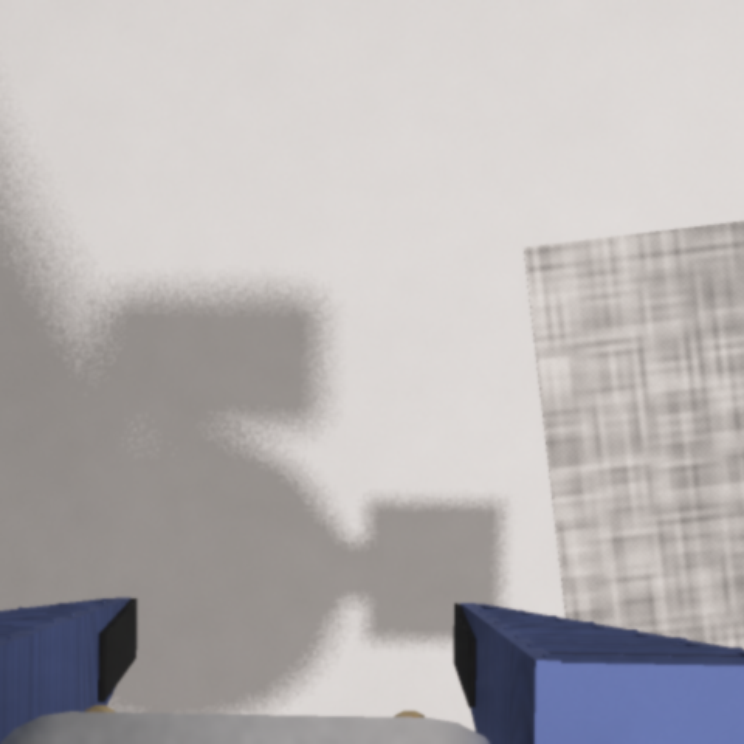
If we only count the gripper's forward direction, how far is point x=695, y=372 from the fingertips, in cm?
6.5
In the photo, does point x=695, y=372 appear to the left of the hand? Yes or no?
No.
